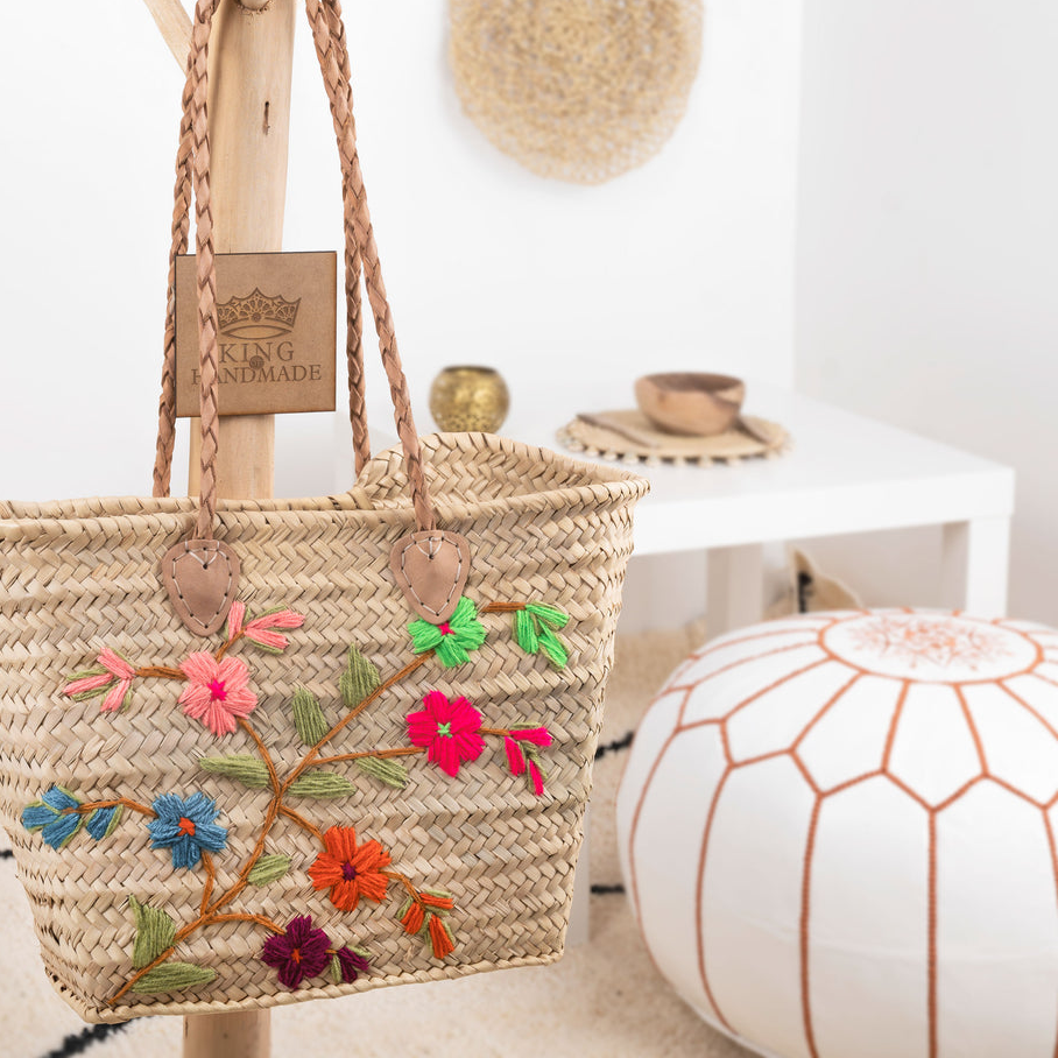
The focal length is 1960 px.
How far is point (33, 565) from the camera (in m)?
1.195
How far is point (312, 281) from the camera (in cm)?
128.4
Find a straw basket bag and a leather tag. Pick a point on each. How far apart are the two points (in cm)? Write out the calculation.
Straw basket bag: pixel (295, 682), depth ≈ 122.6 cm
Leather tag: pixel (262, 333), depth ≈ 128.6 cm
Difference in the image plane ≈ 22.3 cm
Depth difference = 128.6 - 122.6 = 6.0 cm
Total distance = √(difference in the image plane² + depth difference²) = √(22.3² + 6.0²) = 23.1 cm
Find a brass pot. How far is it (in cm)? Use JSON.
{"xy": [468, 400], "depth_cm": 222.1}
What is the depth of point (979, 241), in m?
2.420
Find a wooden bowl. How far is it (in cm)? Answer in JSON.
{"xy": [691, 402], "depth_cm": 220.3}
